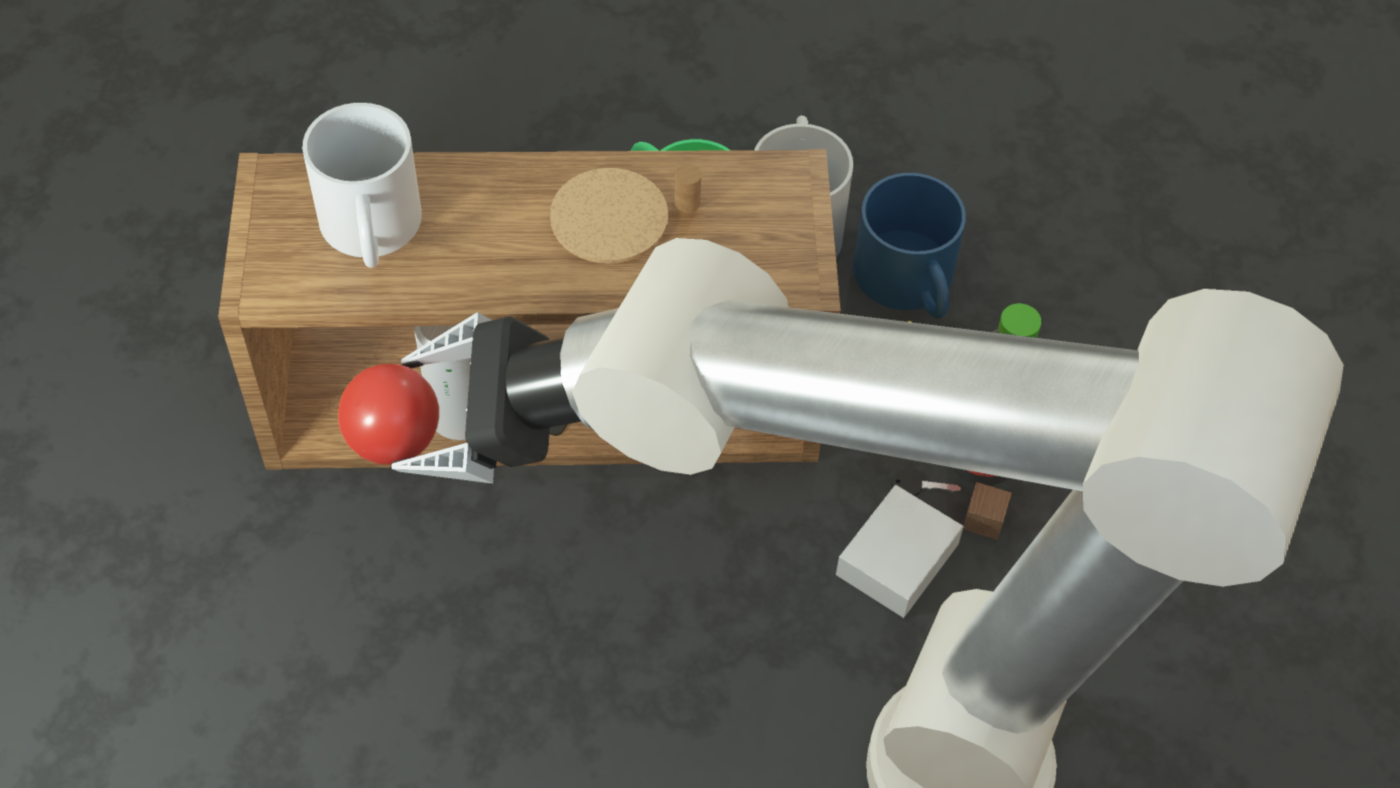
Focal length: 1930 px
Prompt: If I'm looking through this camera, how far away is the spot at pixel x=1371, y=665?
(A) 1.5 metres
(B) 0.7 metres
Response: A

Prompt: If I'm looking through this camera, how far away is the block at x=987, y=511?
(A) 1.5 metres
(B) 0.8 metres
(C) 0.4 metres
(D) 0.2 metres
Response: A

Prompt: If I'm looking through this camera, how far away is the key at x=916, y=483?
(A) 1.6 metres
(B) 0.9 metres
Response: A

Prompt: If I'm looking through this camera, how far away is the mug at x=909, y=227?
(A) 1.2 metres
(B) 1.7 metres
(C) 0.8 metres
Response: B

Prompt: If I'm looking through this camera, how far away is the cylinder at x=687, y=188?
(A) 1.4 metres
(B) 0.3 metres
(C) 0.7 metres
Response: A

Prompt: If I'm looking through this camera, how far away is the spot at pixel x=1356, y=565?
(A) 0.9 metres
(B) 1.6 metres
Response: B

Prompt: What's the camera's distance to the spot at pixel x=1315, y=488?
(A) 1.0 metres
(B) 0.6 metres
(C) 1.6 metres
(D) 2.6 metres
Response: C

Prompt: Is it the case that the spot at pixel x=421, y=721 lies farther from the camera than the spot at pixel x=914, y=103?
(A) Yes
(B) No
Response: B

